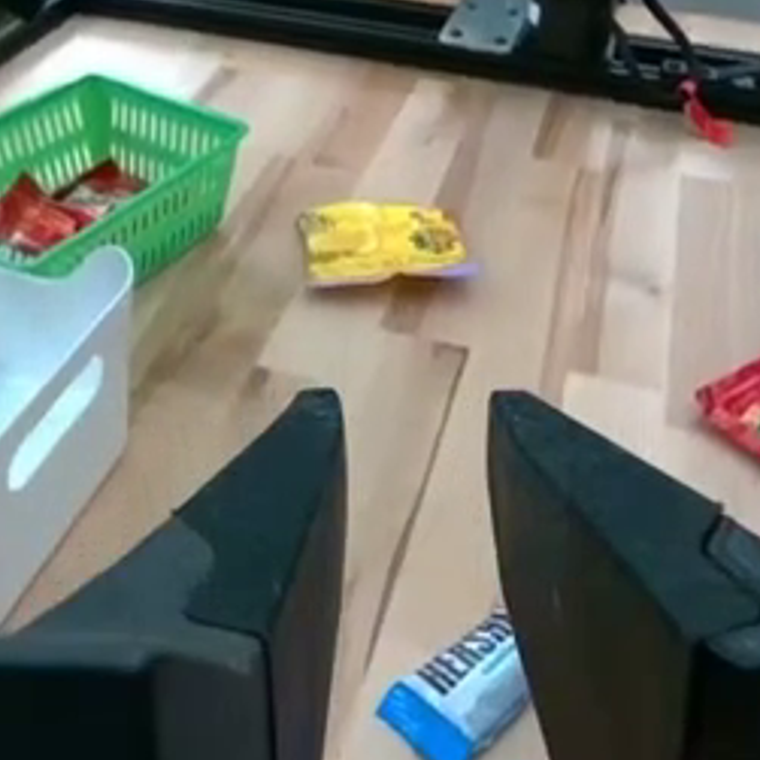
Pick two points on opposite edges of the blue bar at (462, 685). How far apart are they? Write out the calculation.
Actual span: about 2.9 cm
Opposite edges: (434, 656), (506, 729)
Apparent span = sqrt((506 - 434)^2 + (729 - 656)^2) = 103 px
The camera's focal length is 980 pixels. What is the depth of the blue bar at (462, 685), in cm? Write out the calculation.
Depth = focal length * actual span / apparent span = 980 * 2.9 / 103 = 27.6 cm
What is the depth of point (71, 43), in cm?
69.6
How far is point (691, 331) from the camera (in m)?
0.462
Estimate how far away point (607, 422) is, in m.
0.411
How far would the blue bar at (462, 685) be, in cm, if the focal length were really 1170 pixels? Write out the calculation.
Depth = focal length * actual span / apparent span = 1170 * 2.9 / 103 = 32.9 cm
